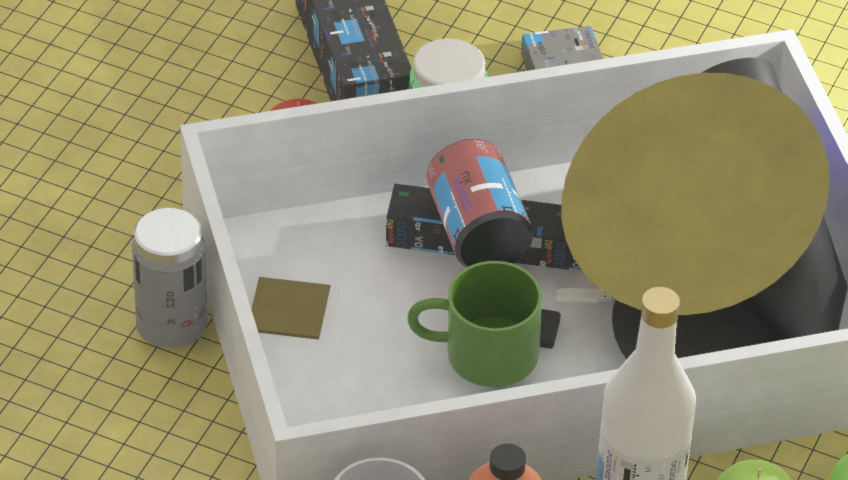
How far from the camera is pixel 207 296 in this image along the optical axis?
9.743 ft

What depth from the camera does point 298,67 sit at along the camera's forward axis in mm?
3204

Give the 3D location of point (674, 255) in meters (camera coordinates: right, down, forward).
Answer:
(0.226, 0.014, 2.895)

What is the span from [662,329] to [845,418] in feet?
1.185

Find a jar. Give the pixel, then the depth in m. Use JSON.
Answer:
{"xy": [169, 278], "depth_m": 2.855}

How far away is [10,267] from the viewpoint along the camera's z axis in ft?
9.827

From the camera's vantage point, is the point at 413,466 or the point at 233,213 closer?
the point at 413,466

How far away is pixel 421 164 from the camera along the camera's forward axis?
3062 millimetres

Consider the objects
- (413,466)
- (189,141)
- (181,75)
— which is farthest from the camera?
(181,75)

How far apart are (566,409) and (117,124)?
623 mm

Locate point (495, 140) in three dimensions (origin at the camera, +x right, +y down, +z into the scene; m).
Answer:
(0.068, -0.095, 3.065)

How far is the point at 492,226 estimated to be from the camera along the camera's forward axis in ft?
9.507

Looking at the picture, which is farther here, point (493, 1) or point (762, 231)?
point (493, 1)

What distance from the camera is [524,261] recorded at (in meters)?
3.008

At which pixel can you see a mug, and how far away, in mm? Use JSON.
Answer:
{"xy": [488, 323], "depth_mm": 2932}

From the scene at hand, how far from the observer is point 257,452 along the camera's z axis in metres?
2.811

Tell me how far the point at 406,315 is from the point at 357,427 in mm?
273

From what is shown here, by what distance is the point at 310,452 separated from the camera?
8.901 feet

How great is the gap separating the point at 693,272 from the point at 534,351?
15.9 centimetres
